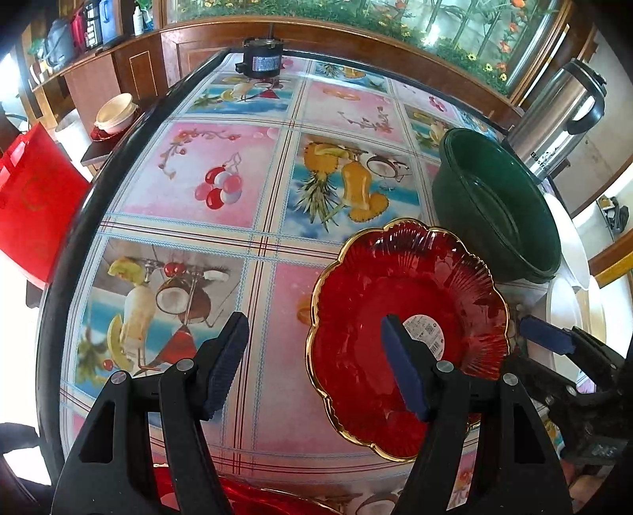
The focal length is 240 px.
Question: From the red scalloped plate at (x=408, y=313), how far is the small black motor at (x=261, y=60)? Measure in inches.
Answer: From the red scalloped plate at (x=408, y=313) to the small black motor at (x=261, y=60) it is 14.0 inches.

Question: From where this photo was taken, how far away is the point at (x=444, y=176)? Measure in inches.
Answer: Along the camera's viewing axis, the point at (x=444, y=176) is 6.8 inches out.

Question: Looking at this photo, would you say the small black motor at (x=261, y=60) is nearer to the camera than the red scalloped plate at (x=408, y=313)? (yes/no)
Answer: no

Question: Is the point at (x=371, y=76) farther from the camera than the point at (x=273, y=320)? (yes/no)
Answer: yes

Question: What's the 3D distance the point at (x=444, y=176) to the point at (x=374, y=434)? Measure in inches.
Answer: The vector from the point at (x=444, y=176) to the point at (x=374, y=434) has a length of 7.6 inches.

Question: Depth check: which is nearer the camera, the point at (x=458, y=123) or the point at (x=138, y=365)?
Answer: Looking at the point at (x=458, y=123) and the point at (x=138, y=365), the camera sits closer to the point at (x=138, y=365).

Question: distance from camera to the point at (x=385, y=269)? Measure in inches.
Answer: The point at (x=385, y=269) sits 6.6 inches from the camera.

